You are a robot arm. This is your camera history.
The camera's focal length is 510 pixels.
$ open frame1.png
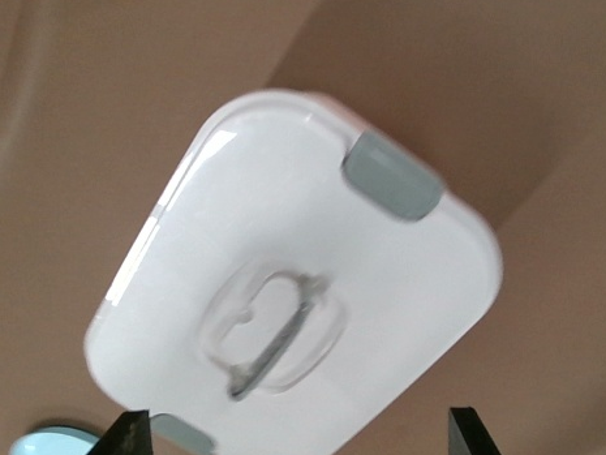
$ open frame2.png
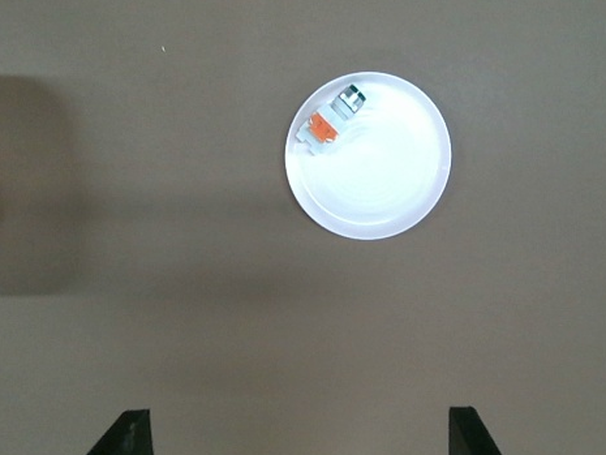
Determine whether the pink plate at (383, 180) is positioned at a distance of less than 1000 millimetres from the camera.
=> Yes.
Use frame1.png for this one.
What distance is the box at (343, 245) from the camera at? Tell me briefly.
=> Estimated at 351 millimetres.
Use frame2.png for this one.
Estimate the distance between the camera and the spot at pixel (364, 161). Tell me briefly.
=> Somewhere near 579 millimetres.
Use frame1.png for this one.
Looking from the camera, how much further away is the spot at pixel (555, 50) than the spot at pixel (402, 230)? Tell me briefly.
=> 73 millimetres.
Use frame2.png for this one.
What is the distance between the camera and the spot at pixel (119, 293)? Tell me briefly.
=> Roughly 627 millimetres from the viewpoint.
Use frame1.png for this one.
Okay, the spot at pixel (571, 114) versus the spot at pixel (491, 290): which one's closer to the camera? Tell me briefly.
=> Closer: the spot at pixel (491, 290)
